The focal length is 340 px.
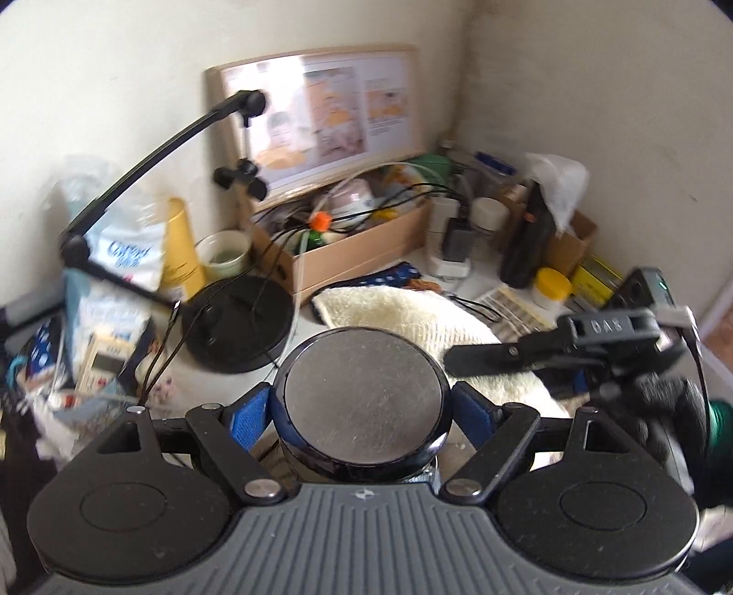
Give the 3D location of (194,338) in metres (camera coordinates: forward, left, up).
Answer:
(0.405, 0.218, -0.043)

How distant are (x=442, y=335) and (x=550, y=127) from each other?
61.1 centimetres

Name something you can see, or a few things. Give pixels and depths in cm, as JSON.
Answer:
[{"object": "dark metal container", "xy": [364, 396], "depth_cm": 12.8}, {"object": "cardboard box", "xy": [358, 247], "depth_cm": 49.9}, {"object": "towel", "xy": [412, 311], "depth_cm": 20.4}]

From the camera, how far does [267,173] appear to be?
47.6 cm

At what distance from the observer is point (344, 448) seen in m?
0.111

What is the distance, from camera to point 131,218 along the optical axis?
26.4 cm

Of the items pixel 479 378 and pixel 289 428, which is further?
pixel 479 378

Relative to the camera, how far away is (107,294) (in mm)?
278

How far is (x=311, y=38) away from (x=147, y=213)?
14.75 inches

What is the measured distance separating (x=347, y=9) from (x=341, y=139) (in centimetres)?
23.8

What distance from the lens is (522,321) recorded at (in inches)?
20.35

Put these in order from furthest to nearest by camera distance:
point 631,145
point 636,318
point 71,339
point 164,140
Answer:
point 631,145
point 164,140
point 71,339
point 636,318

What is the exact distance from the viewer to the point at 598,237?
57.2 cm

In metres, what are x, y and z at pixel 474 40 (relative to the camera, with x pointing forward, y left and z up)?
(0.561, -0.243, 0.586)

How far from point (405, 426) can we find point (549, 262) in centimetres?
55.9

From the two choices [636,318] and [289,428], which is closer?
[289,428]

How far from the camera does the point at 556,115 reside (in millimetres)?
524

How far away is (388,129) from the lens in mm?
573
